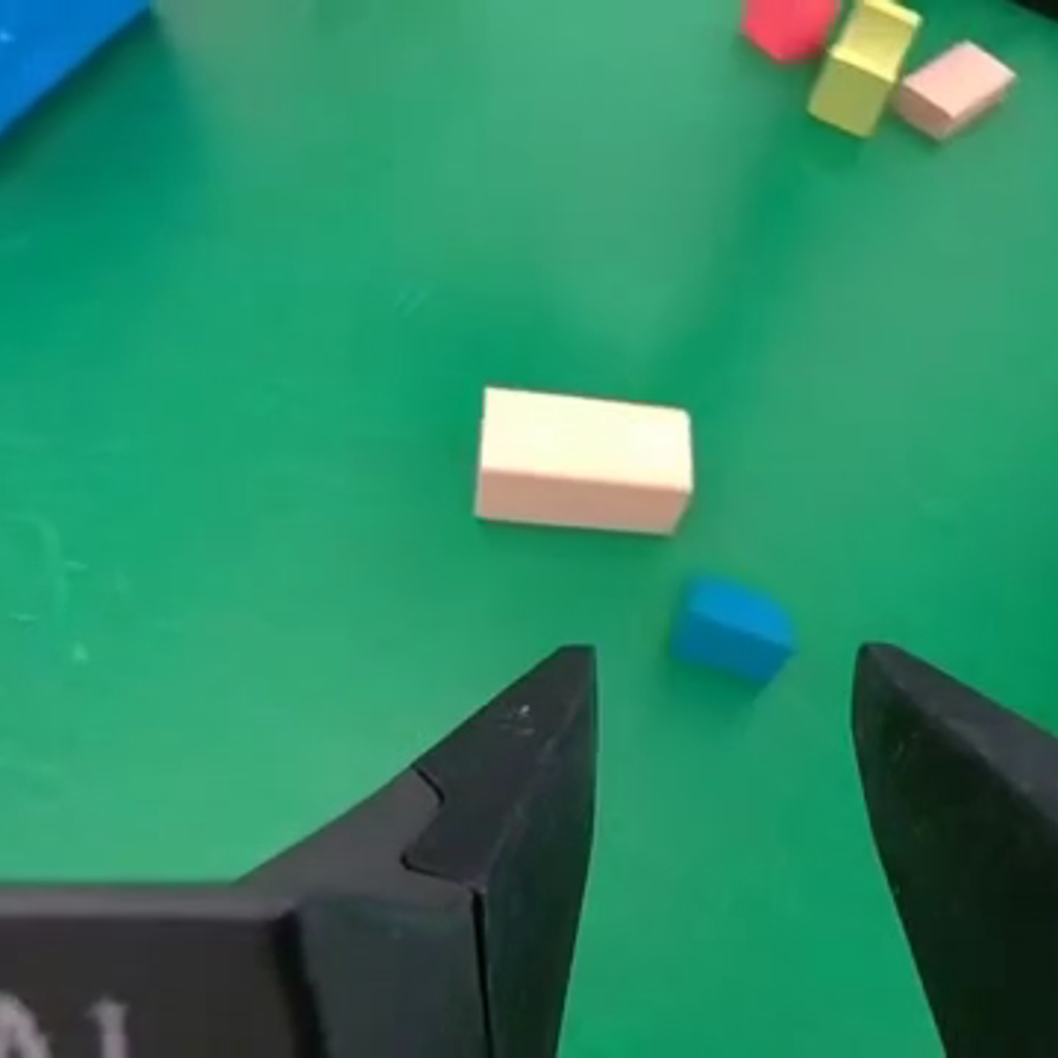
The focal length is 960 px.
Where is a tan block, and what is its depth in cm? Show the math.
Pixel: (586, 459)
Edge pixels: (480, 452), (693, 473)
Span in the image = sqrt((693 - 480)^2 + (473 - 452)^2) = 214 px
Physical span ≈ 6.1 cm
Distance = focal length * physical span / span in the image = 960 * 6.1 / 214 = 27.4 cm
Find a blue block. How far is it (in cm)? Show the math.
Pixel: (730, 627)
Edge pixels: (679, 611), (791, 648)
Span in the image = sqrt((791 - 679)^2 + (648 - 611)^2) = 118 px
Physical span ≈ 3.2 cm
Distance = focal length * physical span / span in the image = 960 * 3.2 / 118 = 26.0 cm
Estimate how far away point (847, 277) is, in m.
0.37
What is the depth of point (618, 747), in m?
0.26
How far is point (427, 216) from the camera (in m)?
0.34
